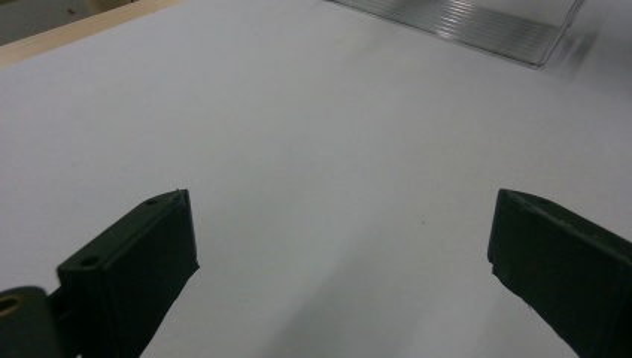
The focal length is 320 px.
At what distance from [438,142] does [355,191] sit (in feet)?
0.258

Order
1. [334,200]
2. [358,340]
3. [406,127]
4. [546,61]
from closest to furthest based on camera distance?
[358,340]
[334,200]
[406,127]
[546,61]

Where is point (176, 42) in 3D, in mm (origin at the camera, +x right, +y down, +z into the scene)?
(-136, -133, 313)

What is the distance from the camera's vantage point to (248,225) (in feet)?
0.602

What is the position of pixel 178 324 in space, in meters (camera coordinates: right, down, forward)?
(-0.064, 0.067, 0.148)

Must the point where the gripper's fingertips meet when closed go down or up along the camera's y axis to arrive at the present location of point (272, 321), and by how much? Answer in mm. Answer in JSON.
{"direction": "down", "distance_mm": 59}

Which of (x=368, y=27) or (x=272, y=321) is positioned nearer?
(x=272, y=321)

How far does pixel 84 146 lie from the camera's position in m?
0.219

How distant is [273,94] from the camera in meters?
0.263

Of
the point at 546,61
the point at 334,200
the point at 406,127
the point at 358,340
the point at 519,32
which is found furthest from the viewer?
the point at 519,32

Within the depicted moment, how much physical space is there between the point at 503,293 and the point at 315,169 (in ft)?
0.411

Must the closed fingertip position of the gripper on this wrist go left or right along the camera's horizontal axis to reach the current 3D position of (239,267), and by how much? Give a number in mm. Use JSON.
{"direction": "left", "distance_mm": 49}

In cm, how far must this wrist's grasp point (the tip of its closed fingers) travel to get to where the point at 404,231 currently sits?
8.5

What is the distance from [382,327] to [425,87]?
0.204m

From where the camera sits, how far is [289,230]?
183 mm

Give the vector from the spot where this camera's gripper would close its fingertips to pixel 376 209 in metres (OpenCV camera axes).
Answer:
(0.026, 0.011, 0.080)

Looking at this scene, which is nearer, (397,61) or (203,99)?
(203,99)

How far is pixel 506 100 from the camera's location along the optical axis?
266mm

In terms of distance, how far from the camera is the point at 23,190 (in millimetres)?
194

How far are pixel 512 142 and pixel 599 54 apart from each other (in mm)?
180

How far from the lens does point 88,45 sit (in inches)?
12.04

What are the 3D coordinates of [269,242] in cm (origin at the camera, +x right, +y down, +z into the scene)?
(-2.6, 3.5, 17.7)

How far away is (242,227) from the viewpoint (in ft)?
0.600

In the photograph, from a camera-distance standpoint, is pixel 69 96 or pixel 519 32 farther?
pixel 519 32

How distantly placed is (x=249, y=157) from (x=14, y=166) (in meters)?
0.150

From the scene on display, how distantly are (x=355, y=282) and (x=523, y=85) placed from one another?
23.9 cm

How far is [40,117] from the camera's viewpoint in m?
0.237
